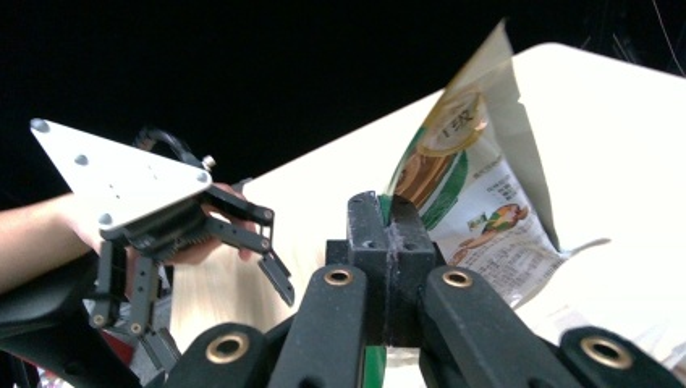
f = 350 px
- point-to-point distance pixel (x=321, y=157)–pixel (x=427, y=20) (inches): 28.0
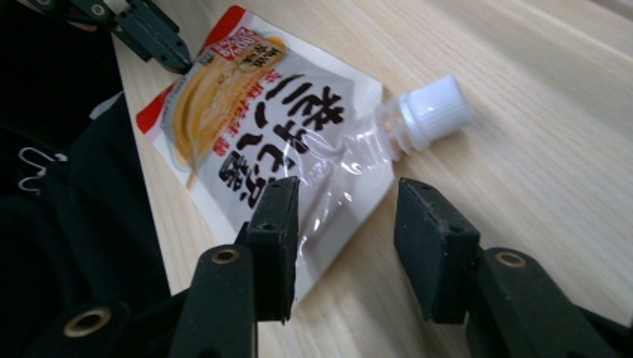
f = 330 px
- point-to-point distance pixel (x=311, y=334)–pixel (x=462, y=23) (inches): 5.2
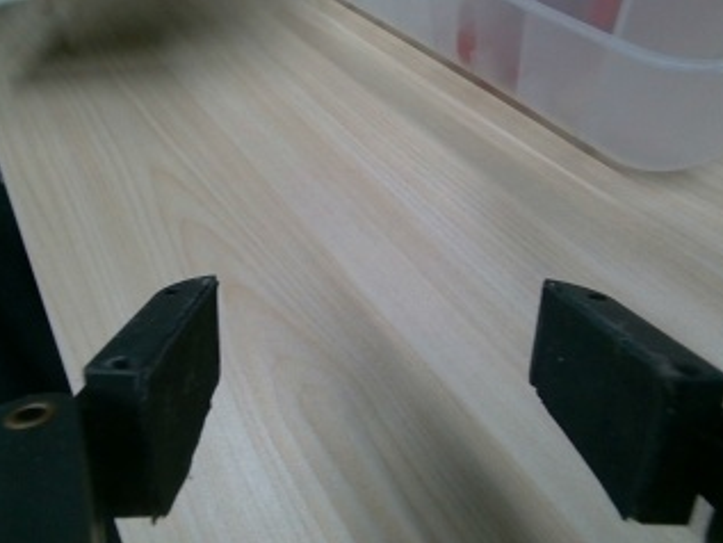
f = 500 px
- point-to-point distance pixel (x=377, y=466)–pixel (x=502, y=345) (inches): 2.0
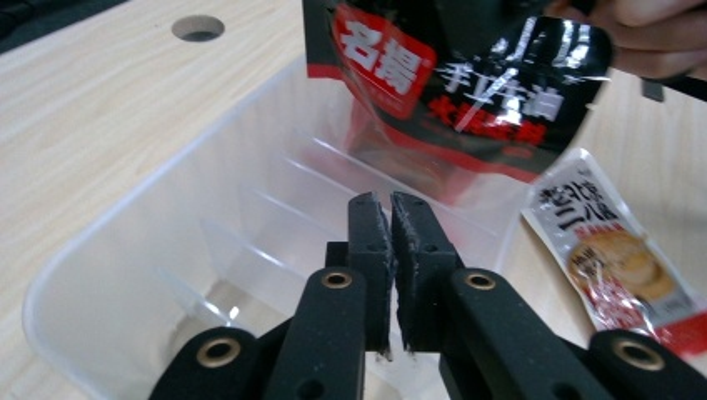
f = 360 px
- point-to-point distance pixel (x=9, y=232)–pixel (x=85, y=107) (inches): 4.4
